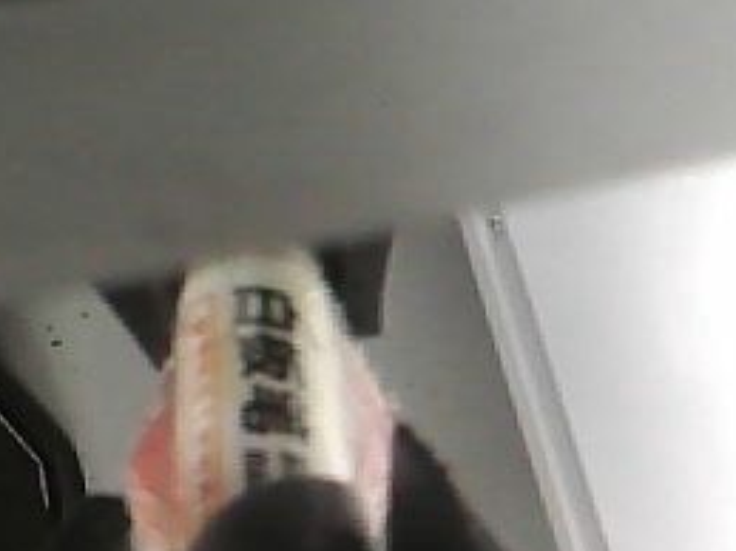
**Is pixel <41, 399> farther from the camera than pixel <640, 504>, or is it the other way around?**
pixel <41, 399>

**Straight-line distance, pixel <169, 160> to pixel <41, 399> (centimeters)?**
109.0 cm

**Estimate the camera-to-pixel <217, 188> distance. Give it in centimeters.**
8.8 cm

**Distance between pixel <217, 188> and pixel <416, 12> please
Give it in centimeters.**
2.1 cm

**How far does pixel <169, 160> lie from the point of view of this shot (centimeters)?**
8.3 cm

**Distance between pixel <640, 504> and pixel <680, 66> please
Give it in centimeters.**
33.9 cm

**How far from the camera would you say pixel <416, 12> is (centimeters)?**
7.3 cm

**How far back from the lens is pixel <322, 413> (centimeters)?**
14.0 cm

